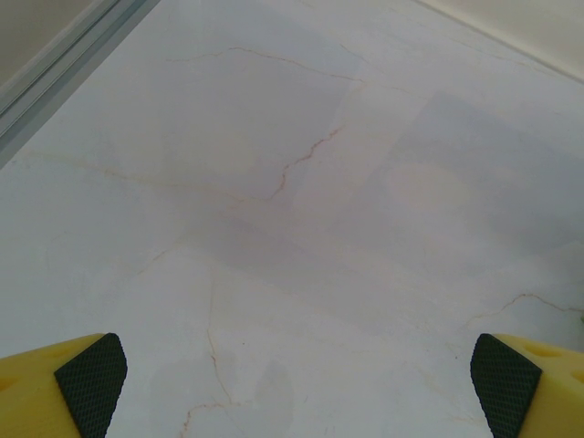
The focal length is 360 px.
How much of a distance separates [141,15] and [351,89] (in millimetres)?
211

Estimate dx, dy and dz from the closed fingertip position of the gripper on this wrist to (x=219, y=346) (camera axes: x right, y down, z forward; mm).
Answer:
(-50, 49, 142)

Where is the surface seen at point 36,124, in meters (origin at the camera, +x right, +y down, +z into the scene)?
(-0.195, -0.072, 0.270)

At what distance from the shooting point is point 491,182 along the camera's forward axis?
335 millimetres

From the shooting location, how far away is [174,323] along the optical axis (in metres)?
0.23

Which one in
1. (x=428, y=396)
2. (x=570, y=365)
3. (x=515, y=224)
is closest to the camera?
(x=570, y=365)

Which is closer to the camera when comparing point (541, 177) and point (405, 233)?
point (405, 233)

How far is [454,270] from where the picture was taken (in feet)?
0.96

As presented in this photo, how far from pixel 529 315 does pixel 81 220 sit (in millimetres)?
352

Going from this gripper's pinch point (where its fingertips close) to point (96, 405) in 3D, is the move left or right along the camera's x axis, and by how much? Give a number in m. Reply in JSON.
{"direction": "left", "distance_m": 0.047}

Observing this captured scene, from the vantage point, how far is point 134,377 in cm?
21.9

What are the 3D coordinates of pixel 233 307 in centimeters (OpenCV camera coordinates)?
(-4.1, 6.1, 24.6)

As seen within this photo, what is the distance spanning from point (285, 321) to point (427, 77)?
0.958 feet

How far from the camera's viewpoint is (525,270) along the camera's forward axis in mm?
305

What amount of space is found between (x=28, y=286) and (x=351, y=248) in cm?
22.2

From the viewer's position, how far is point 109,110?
0.29m

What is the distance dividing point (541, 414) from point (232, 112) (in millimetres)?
290

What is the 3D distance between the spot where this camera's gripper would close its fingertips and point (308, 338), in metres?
0.16

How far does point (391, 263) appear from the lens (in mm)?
283

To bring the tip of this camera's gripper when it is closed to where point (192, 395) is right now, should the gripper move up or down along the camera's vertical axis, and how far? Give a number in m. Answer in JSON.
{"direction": "down", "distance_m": 0.075}

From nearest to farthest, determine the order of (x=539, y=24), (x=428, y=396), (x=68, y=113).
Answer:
(x=428, y=396), (x=68, y=113), (x=539, y=24)

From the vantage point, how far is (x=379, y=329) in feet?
0.85

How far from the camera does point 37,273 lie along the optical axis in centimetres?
23.1

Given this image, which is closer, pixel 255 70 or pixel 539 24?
pixel 255 70

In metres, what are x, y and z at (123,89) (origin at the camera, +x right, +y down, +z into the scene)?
(-0.141, -0.107, 0.297)

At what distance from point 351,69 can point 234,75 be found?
117 mm

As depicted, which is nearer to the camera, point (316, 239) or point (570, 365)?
point (570, 365)
